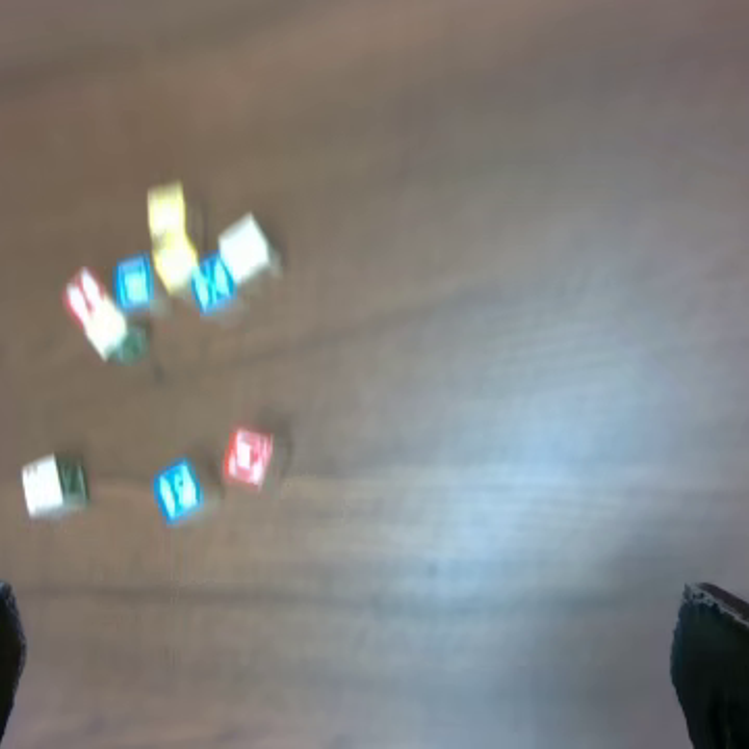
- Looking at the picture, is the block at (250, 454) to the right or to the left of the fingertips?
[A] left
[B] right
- A
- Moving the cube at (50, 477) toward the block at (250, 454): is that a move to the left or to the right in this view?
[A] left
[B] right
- B
